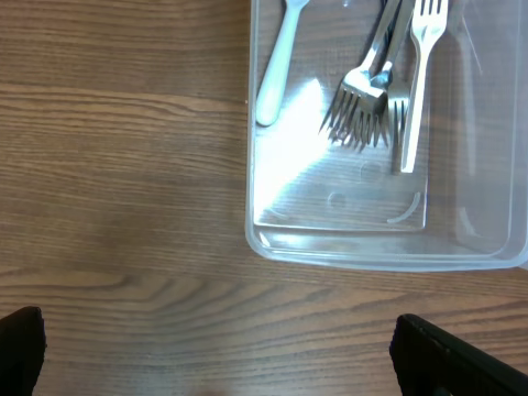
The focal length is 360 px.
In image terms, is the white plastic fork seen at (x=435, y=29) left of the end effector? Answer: no
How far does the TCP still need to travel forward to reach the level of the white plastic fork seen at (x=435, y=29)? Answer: It's 27.1 cm.
